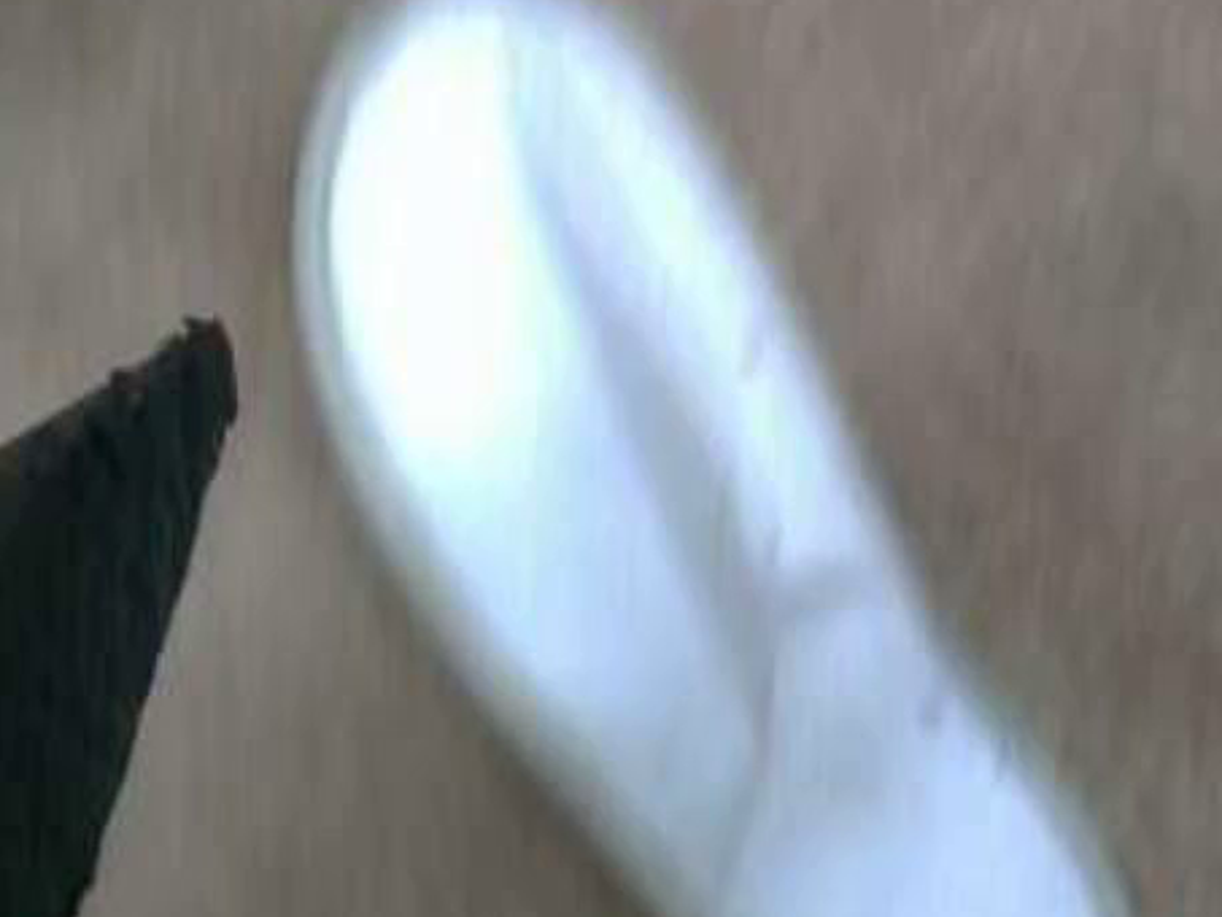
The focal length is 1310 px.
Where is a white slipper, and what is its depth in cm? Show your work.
Location: (600, 449)
Edges: (494, 716), (879, 502)
Size in pixels = √((879 − 494)² + (716 − 502)²) = 440 px
Physical size ≈ 9.8 cm
Depth = focal length × physical size / size in pixels = 1310 × 9.8 / 440 = 29.2 cm
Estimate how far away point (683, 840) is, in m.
0.298
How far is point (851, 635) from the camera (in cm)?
30.2
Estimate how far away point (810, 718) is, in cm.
29.8
